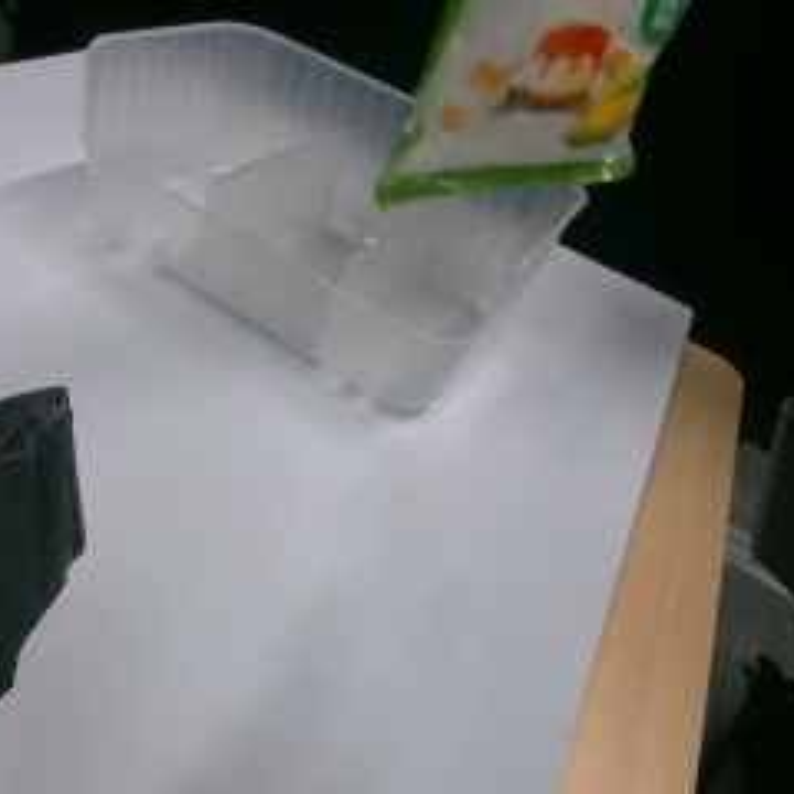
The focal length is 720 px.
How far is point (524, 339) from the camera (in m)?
0.425
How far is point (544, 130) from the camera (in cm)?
29.3
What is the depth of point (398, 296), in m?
0.418
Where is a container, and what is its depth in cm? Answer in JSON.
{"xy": [239, 133], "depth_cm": 45.5}
